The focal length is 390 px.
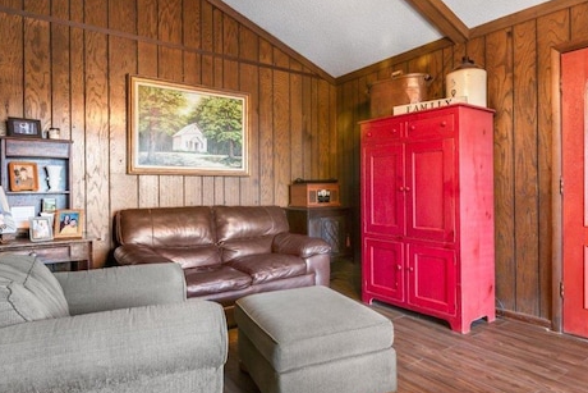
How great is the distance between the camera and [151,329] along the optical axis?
53.1 inches

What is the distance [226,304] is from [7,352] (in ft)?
6.08

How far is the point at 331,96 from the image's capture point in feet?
16.0

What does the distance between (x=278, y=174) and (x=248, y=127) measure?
2.13 ft

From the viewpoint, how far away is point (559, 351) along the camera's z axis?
2.51 m

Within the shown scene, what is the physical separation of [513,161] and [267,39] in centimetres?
285

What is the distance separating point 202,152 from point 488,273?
2.83m

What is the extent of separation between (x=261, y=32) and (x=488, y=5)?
2331mm

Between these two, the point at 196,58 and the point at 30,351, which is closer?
the point at 30,351

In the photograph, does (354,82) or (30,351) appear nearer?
(30,351)

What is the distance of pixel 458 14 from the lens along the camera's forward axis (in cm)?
316

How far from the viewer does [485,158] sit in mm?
3057

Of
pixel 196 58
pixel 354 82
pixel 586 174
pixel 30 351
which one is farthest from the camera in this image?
pixel 354 82

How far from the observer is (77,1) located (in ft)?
10.9

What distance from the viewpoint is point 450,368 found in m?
2.32

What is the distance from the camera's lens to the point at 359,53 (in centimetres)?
415

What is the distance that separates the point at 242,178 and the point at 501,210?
8.35 feet

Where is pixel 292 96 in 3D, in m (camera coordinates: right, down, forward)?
(-0.02, -1.19, 4.55)

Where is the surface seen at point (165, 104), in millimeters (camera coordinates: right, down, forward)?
(-1224, -885, 3719)

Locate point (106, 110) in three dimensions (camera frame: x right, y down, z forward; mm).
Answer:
(-1656, -765, 3474)

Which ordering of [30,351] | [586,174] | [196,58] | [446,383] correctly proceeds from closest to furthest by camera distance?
[30,351] → [446,383] → [586,174] → [196,58]

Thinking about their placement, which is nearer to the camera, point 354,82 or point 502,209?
point 502,209

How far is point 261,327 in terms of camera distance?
6.20 feet
